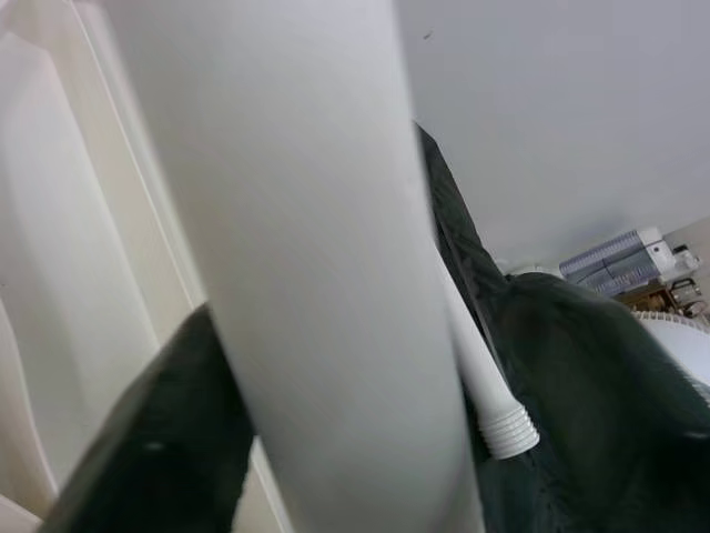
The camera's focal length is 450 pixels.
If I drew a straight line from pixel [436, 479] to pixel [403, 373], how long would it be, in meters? 0.018 m
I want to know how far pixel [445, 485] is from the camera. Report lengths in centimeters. 6.8 cm
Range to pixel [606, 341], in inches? 2.6 in
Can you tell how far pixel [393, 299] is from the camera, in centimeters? 6.0 cm
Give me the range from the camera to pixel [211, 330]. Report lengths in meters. 0.066 m
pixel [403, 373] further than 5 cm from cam yes
